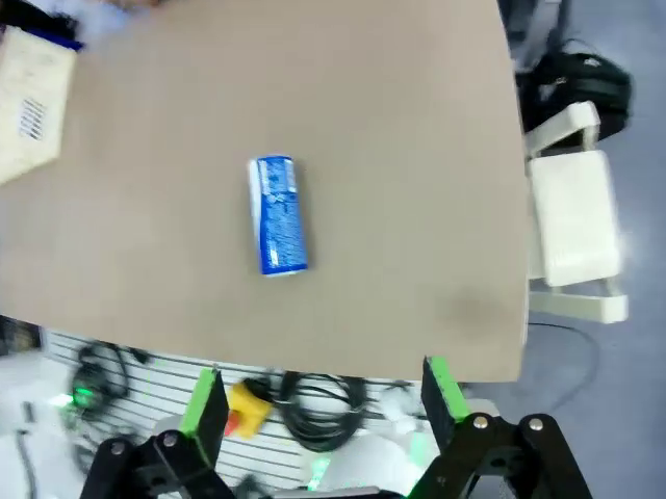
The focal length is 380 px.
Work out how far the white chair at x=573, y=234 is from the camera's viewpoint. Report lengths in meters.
0.716 m.
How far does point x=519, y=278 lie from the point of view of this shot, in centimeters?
36.5 cm.
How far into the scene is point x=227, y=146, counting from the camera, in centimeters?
46.5 cm.
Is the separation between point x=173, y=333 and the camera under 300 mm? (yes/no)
No.
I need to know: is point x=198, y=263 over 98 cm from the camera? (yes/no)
No.
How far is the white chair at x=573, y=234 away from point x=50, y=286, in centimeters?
111.8 cm.
